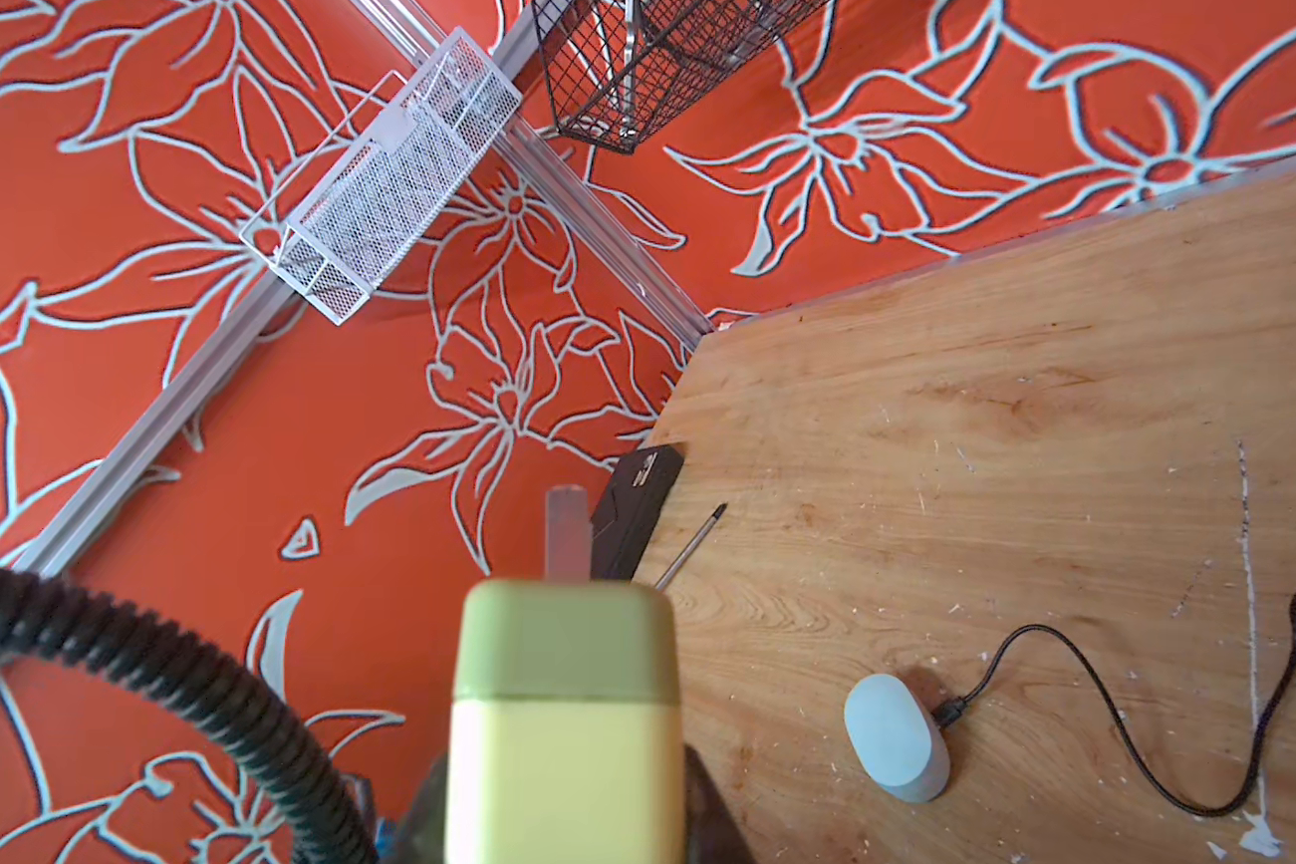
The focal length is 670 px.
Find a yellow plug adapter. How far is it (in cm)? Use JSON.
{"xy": [565, 755], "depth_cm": 7.4}
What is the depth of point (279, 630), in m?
0.652
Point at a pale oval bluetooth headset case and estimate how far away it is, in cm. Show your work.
Position in the image: (899, 745)
Edge pixels: (863, 766), (929, 714)
Size in pixels = sqrt((929 - 863)^2 + (766 - 714)^2) = 84 px
Real size ≈ 4.2 cm
Depth = focal length * real size / size in pixels = 670 * 4.2 / 84 = 33.5 cm
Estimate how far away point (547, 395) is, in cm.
82.2
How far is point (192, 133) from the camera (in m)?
0.652
